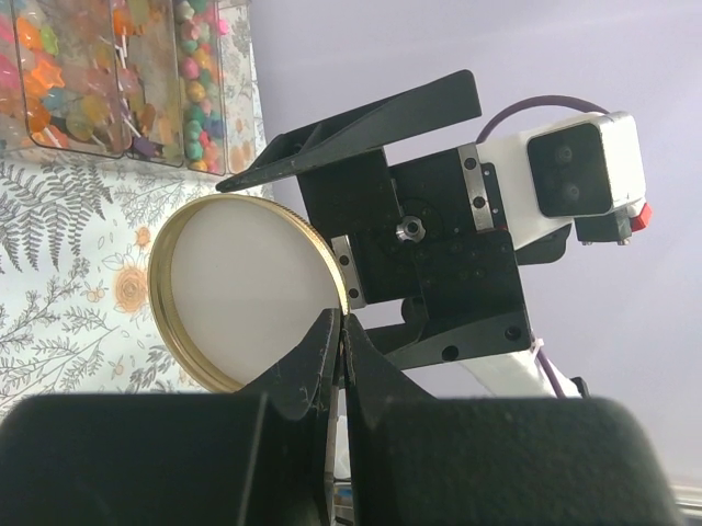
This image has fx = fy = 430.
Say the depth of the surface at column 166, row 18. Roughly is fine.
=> Roughly 0.46 metres.
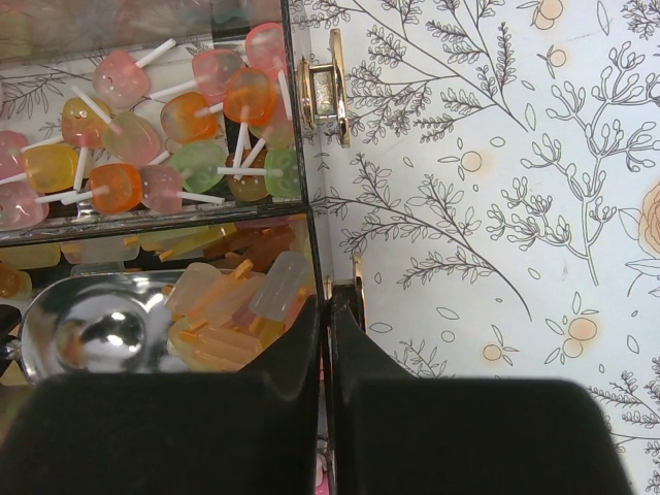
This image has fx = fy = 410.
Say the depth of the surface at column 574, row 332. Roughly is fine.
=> Roughly 0.19 metres.
